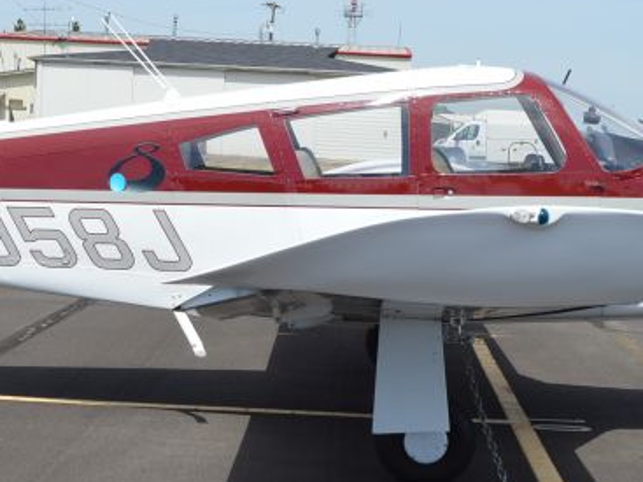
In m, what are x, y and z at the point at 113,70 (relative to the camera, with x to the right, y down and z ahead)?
(-5.84, -4.76, 30.24)

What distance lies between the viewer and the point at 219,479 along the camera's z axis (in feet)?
19.7

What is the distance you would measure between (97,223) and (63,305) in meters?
5.05

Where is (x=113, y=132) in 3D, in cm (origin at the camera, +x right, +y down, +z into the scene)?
(-123, -64, 639)

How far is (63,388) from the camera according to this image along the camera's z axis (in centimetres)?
779

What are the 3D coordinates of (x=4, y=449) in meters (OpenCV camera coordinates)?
(-1.83, 1.20, 6.36)

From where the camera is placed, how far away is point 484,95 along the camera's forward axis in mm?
6031

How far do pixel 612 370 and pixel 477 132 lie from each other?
12.0 feet

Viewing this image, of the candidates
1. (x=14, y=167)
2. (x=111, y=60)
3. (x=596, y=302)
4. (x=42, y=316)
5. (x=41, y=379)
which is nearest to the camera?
(x=596, y=302)

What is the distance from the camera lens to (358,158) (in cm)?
619

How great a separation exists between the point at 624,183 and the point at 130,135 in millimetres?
2840

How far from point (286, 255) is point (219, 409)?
2.71 meters

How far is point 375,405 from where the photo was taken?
5796 mm

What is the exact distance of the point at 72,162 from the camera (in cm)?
642

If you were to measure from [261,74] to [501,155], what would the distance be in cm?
2439

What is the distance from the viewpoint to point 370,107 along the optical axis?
6.10 meters

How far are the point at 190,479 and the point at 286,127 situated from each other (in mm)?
2006

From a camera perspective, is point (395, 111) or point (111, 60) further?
point (111, 60)

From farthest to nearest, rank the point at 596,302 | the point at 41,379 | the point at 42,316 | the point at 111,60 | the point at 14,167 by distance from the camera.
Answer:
the point at 111,60 → the point at 42,316 → the point at 41,379 → the point at 14,167 → the point at 596,302

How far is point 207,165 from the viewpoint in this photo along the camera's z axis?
20.5 ft

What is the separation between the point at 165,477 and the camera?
6000 millimetres

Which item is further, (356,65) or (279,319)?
(356,65)

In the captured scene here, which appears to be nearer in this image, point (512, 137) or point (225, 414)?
point (512, 137)
